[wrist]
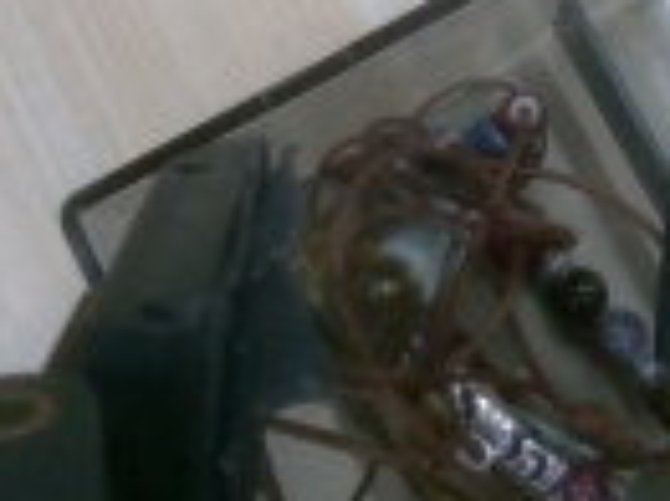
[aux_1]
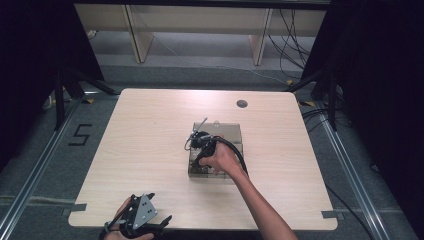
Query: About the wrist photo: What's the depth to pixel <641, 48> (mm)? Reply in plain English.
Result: 152mm or so.
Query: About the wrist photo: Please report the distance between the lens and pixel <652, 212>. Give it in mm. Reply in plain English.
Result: The depth is 151mm.
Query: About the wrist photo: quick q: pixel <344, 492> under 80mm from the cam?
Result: No.
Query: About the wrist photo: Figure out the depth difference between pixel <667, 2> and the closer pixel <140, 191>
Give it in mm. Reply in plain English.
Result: The gap is 52mm.
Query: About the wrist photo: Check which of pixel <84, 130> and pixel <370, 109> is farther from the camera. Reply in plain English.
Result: Pixel <84, 130> is deeper.
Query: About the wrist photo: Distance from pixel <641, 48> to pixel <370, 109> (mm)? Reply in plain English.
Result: Just about 44mm.
